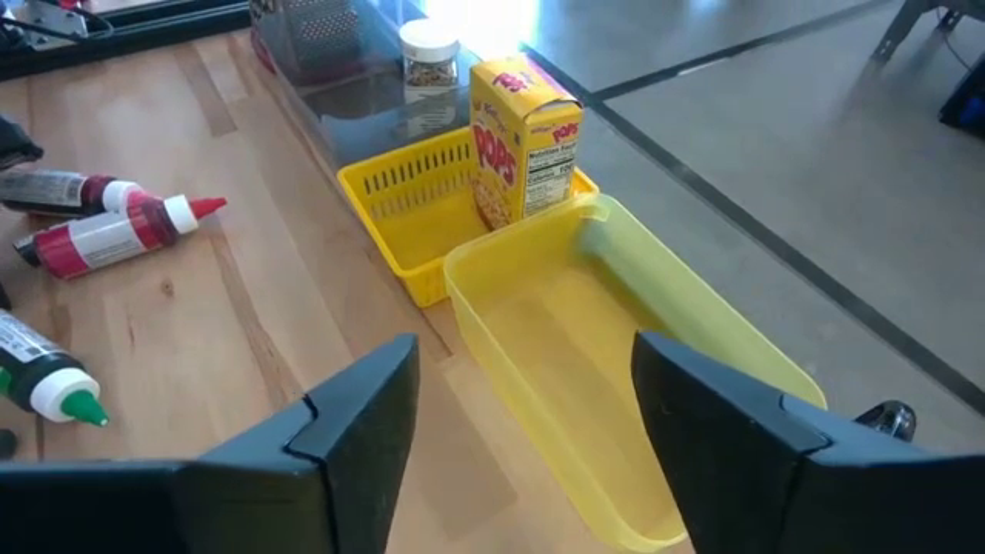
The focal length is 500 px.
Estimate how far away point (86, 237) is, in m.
0.340
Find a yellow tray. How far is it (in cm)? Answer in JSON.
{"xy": [570, 279], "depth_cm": 36.3}
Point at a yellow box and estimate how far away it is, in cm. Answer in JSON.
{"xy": [525, 113], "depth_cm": 28.2}
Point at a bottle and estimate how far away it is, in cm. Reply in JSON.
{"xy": [77, 246], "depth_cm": 33.8}
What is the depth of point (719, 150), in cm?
187.4
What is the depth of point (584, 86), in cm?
211.7
